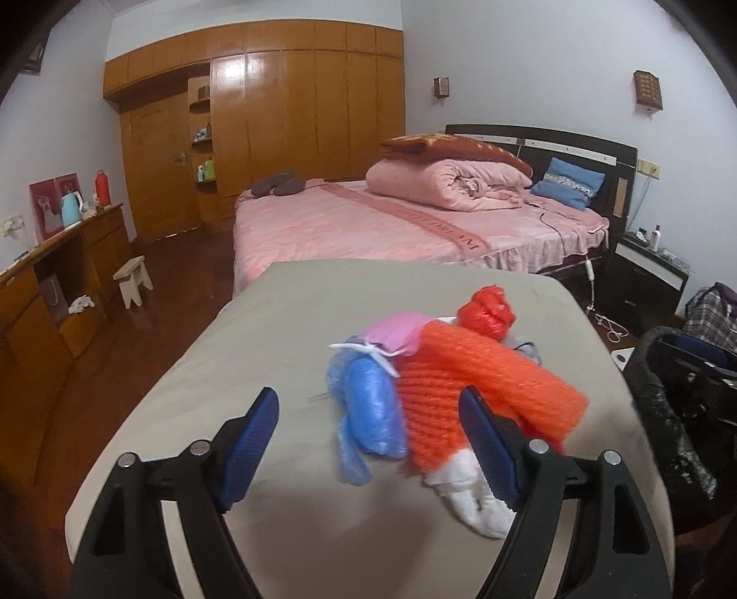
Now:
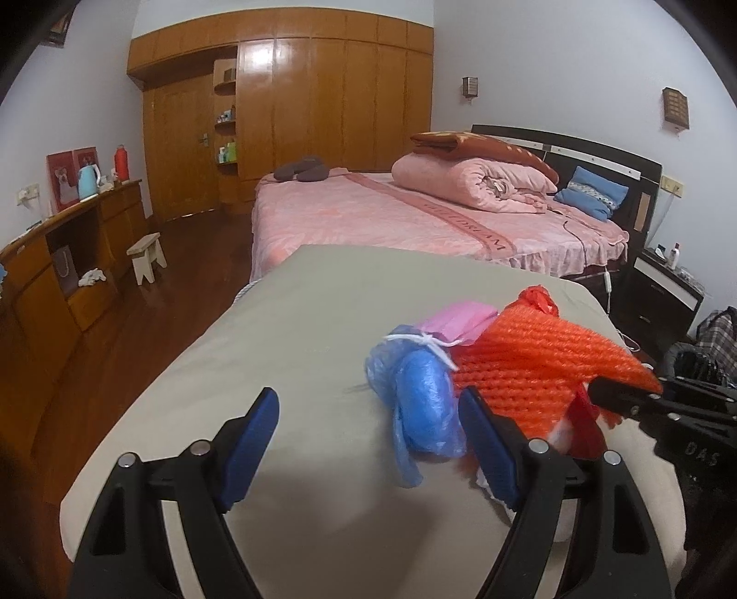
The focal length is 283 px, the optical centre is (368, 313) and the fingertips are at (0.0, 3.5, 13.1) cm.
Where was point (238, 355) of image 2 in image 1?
[214, 372]
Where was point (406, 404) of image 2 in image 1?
[352, 409]
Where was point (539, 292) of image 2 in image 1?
[490, 293]
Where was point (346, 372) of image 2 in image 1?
[309, 381]
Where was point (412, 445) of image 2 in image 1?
[360, 446]
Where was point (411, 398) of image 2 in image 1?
[355, 402]
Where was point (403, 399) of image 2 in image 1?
[349, 404]
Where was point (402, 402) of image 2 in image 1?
[349, 407]
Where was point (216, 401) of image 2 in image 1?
[199, 414]
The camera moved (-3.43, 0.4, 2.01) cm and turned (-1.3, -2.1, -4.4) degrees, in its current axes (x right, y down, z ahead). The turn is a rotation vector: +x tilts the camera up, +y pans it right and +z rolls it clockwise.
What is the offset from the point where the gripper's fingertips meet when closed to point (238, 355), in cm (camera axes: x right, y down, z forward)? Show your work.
Same point in image 1: (214, 372)
Lens distortion: too large to triangulate
Estimated depth ≈ 26.5 cm
Right of the camera ≈ -13.2 cm
Down from the camera ≈ 4.2 cm
From the fingertips = (right, down, depth) - fingertips = (-13.2, 4.2, 26.5) - (0.0, 3.5, 13.1) = (-13.2, 0.7, 13.4) cm
Would the fingertips close on that exact spot? no
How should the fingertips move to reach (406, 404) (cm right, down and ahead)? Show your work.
Same point in image 1: (352, 409)
Lens distortion: small
With the camera's turn undone = (352, 409) rotated by (1.3, 2.1, 4.4) degrees = (355, 401)
Parallax in x = 355 - 406 = -51 px
Pixels from centre = 355 - 368 = -13 px
Depth = (focal length * move right - pixels from centre * move ahead) / parallax = (283 * (-3.43) - (-13) * 2.01) / (-51) = (-970.69 - (-26.13)) / (-51) = -944.56 / (-51) = 18.5 cm
Right of the camera ≈ 2.6 cm
Down from the camera ≈ 6.2 cm
From the fingertips = (right, down, depth) - fingertips = (2.6, 6.2, 18.5) - (0.0, 3.5, 13.1) = (2.6, 2.7, 5.4) cm
Would the fingertips close on that exact spot? no
